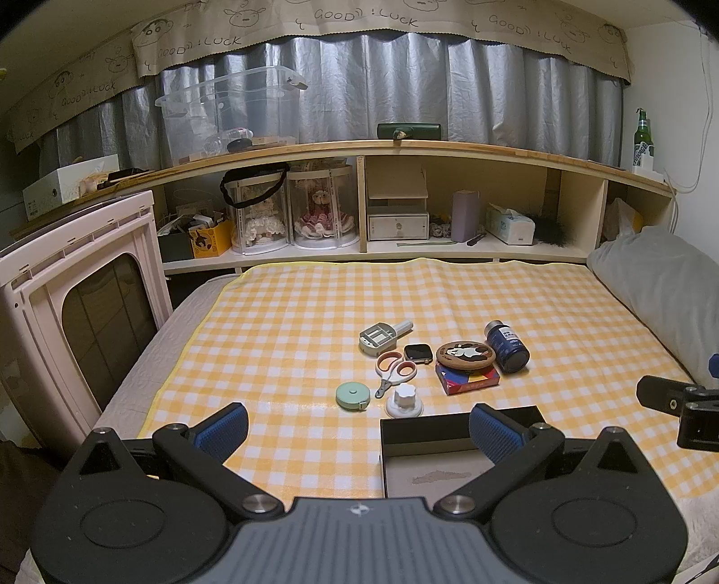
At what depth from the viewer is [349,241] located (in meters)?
0.90

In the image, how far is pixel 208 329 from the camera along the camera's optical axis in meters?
0.61

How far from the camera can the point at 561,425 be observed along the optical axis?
0.41 meters

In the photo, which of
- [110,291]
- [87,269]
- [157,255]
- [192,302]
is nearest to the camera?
[87,269]

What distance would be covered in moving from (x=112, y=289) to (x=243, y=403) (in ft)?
1.12

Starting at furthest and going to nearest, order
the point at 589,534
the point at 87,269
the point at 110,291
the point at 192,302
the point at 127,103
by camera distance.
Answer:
the point at 127,103, the point at 192,302, the point at 110,291, the point at 87,269, the point at 589,534

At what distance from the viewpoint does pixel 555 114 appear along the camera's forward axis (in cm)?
84.9

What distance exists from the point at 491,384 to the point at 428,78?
0.94 metres

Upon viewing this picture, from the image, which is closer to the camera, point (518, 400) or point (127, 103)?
point (518, 400)

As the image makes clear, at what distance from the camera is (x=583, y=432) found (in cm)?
39.0

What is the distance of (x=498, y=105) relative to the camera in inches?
33.99

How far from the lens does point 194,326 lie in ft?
2.03

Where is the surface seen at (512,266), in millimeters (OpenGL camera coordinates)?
(396, 157, -792)

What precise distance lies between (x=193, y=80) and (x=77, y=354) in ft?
3.28

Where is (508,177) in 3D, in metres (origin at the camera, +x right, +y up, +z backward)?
(0.486, 0.488, -0.938)

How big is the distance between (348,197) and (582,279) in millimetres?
666

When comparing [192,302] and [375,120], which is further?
[375,120]

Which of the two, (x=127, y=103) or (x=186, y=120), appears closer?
(x=186, y=120)

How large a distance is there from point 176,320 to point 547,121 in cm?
129.6

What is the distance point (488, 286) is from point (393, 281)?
8.67 inches

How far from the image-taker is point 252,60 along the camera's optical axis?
799 mm

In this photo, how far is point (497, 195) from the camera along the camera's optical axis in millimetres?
969

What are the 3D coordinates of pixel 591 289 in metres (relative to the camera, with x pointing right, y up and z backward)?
(0.595, 0.097, -0.709)
